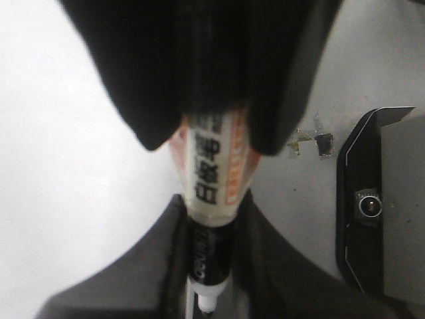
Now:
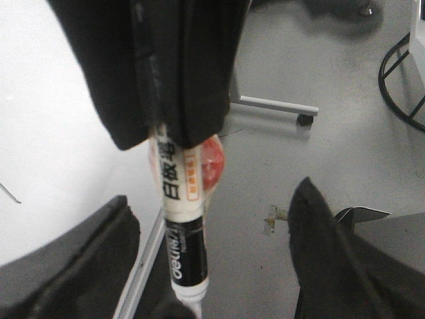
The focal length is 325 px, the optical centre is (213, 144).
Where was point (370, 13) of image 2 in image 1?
out of view
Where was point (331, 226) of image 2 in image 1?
on the gripper
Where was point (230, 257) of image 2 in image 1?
[262, 188]
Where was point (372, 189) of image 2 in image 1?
[391, 84]
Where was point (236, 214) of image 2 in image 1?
hidden
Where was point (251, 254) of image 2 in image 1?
[281, 180]
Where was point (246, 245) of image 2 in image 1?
[275, 173]
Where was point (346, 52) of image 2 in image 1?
out of view
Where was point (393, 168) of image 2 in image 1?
[409, 56]
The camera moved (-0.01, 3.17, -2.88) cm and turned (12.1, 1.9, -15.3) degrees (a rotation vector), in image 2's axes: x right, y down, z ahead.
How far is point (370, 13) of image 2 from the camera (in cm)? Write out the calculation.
In image 1: out of view, so can't triangulate
Depth by eye ≈ 136.5 cm
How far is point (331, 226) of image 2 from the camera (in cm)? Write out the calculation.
In image 1: it moves with the camera, so can't triangulate
Depth by eye ≈ 9.1 cm
